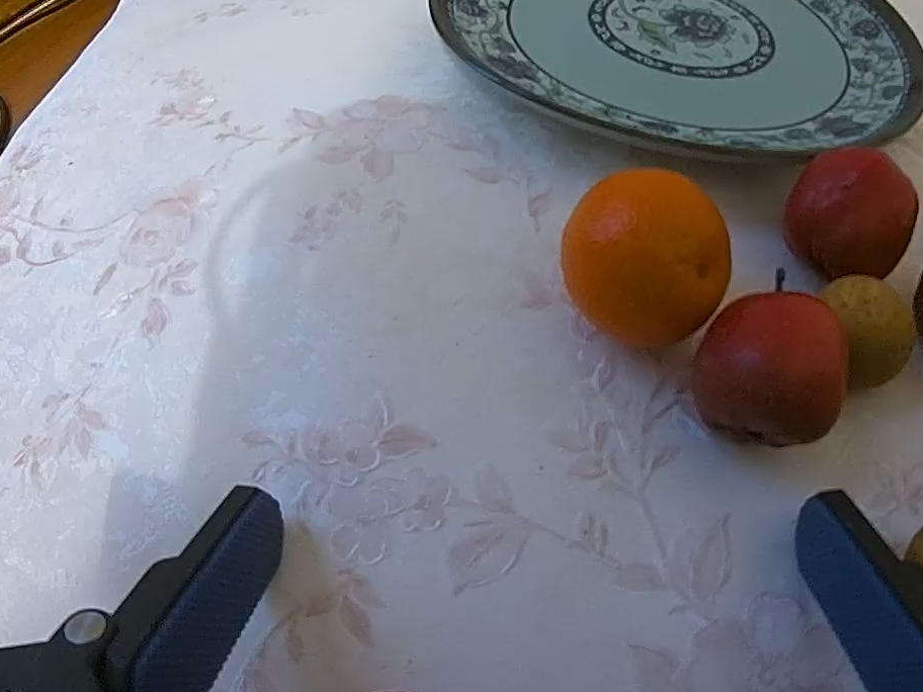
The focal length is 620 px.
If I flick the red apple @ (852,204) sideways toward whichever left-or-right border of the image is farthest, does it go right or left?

left

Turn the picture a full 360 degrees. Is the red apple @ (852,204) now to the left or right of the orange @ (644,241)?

right

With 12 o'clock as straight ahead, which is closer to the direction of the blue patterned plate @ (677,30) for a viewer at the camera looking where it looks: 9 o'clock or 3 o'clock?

3 o'clock

